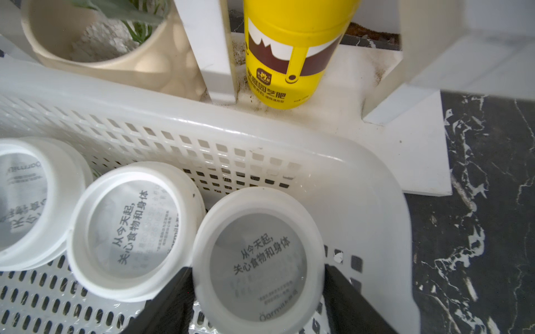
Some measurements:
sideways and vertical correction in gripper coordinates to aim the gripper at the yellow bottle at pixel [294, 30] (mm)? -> Right 19 mm, up 106 mm.
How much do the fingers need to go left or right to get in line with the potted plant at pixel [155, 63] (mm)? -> Left 66 mm.
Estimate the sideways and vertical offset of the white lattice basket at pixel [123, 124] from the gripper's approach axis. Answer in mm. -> Left 77 mm, up 62 mm.
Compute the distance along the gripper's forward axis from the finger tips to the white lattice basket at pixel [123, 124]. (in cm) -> 4.2 cm.
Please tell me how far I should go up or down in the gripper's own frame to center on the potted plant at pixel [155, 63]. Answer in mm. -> Up 91 mm.
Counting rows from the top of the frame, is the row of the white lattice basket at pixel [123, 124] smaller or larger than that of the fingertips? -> Smaller.
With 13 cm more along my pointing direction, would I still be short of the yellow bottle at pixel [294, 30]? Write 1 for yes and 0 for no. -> 0
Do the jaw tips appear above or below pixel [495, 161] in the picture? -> Below.
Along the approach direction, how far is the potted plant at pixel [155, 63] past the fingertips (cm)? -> 6.8 cm.
